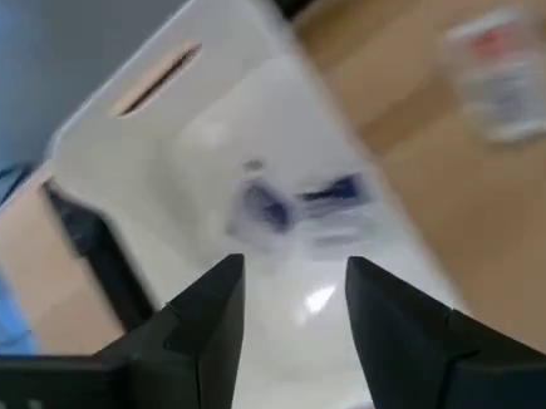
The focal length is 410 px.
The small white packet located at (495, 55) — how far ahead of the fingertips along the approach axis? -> 114 mm
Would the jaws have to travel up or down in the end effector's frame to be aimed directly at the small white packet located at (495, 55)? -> up
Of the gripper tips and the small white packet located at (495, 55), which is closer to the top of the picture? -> the small white packet located at (495, 55)
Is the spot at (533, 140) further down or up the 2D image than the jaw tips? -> up
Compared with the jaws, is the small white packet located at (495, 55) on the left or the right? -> right
